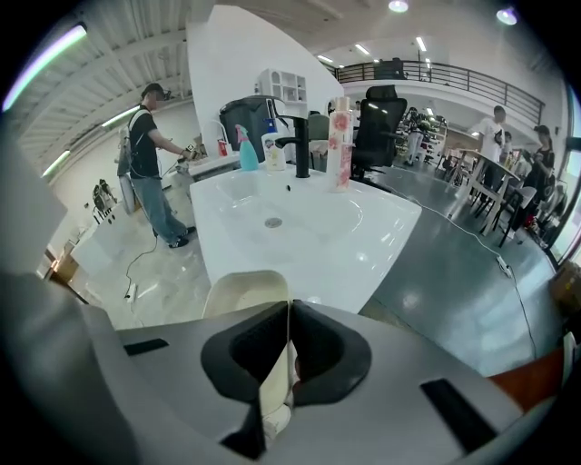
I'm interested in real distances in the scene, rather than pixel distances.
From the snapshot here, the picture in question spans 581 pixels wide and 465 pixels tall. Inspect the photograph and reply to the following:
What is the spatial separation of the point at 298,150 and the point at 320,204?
0.206m

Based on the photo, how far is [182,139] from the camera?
2.932 meters

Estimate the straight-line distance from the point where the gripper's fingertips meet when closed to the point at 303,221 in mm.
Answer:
159

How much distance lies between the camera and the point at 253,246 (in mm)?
206

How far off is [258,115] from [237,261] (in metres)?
1.620

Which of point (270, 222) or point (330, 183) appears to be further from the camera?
point (330, 183)

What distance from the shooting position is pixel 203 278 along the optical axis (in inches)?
39.91

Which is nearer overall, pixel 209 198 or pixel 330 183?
pixel 330 183

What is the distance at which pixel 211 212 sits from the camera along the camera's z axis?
296 millimetres

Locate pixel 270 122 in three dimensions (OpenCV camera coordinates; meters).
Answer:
(-0.074, -0.406, 0.416)

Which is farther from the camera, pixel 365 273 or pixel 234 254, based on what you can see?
pixel 234 254

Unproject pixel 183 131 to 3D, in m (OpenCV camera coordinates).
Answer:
(-3.127, -2.988, 2.815)

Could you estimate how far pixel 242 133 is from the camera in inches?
18.72

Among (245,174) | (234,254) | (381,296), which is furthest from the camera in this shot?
(381,296)

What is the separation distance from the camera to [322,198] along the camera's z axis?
0.297 metres

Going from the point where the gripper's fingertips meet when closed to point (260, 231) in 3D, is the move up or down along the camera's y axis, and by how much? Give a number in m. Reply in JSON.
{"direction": "up", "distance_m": 0.058}

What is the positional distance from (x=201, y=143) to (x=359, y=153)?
9.372 feet

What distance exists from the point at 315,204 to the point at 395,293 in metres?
0.705

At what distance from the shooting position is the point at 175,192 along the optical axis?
2997 millimetres

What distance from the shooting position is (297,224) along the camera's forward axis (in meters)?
0.238

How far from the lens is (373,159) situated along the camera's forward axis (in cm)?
88.4

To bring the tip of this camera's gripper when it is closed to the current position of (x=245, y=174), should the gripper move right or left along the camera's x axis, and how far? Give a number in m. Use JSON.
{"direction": "left", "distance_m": 0.176}

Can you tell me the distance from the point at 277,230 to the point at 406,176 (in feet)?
9.176

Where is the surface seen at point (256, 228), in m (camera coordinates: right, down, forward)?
(-0.062, -0.010, 0.241)

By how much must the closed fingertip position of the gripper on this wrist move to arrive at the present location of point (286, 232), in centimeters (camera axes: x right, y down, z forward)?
(-0.1, -5.6, 11.8)

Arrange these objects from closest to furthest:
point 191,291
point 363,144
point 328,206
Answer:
point 328,206, point 191,291, point 363,144

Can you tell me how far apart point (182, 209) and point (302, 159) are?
271.3 cm
